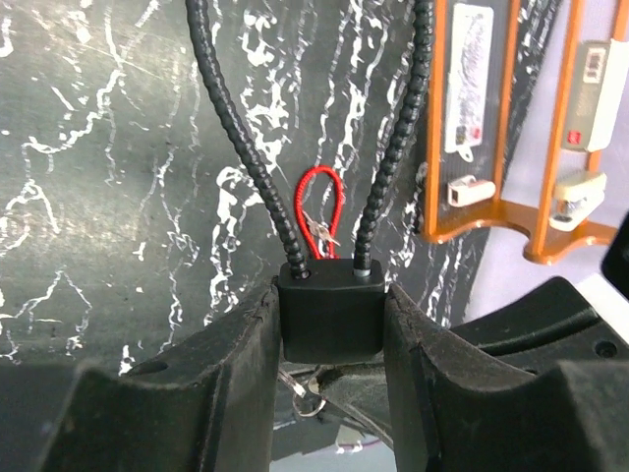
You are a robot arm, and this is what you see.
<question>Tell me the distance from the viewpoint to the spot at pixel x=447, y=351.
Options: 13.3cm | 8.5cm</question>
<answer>8.5cm</answer>
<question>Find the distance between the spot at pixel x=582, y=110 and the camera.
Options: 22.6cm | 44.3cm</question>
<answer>44.3cm</answer>
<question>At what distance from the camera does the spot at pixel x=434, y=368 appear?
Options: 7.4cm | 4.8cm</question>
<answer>7.4cm</answer>
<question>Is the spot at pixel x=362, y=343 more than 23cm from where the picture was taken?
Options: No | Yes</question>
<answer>No</answer>
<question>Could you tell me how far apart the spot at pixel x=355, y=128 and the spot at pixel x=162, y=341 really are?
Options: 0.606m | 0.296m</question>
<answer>0.296m</answer>
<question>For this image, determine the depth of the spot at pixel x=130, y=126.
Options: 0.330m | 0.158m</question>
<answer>0.330m</answer>
